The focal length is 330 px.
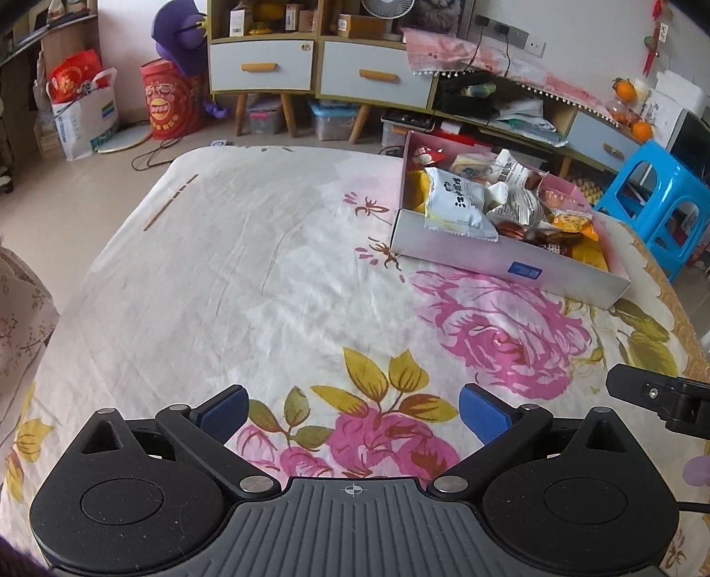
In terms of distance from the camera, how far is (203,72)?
916mm

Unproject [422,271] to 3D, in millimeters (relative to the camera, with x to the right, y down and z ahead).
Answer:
(59, -31, 284)

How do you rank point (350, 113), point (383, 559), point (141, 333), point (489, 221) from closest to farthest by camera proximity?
point (383, 559) → point (141, 333) → point (489, 221) → point (350, 113)

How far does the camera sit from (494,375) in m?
0.227

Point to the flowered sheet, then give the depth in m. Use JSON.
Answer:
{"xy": [248, 248], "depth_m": 0.281}

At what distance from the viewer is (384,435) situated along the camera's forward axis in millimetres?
193

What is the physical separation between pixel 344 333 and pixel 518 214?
0.178 meters

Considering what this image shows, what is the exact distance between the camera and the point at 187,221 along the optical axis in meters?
0.297

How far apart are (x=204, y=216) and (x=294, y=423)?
0.229 m

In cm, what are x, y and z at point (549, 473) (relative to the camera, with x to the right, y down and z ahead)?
(4.2, 3.6, 5.6)

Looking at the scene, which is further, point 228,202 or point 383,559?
point 228,202

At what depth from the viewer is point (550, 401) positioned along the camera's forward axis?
0.692ft

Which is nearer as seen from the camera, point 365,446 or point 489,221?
point 365,446

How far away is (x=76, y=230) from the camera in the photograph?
2.444 feet

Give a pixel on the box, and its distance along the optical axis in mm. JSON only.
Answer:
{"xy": [488, 260], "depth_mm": 272}

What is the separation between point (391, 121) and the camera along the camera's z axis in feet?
3.346

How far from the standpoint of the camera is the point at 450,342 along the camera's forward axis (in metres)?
0.241

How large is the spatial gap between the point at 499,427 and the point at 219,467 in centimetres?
8.5

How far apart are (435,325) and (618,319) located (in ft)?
0.751
